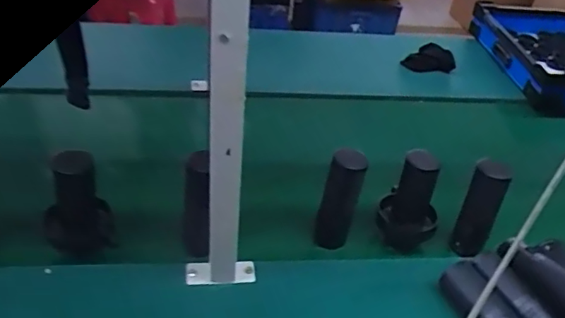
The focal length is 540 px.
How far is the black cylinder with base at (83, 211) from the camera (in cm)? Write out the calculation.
Endpoints: (70, 150), (81, 256)
Physical size ≈ 15.6 cm
Size in pixels = √((81 − 70)² + (256 − 150)²) = 107 px
Depth = focal length × physical size / size in pixels = 540 × 15.6 / 107 = 78.7 cm
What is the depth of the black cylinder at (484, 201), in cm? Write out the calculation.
Endpoints: (498, 161), (463, 256)
Physical size ≈ 16.0 cm
Size in pixels = √((498 − 463)² + (256 − 161)²) = 101 px
Depth = focal length × physical size / size in pixels = 540 × 16.0 / 101 = 85.5 cm
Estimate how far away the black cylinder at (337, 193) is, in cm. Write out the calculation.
Endpoints: (353, 149), (327, 248)
Physical size ≈ 16.0 cm
Size in pixels = √((353 − 327)² + (248 − 149)²) = 102 px
Depth = focal length × physical size / size in pixels = 540 × 16.0 / 102 = 84.7 cm
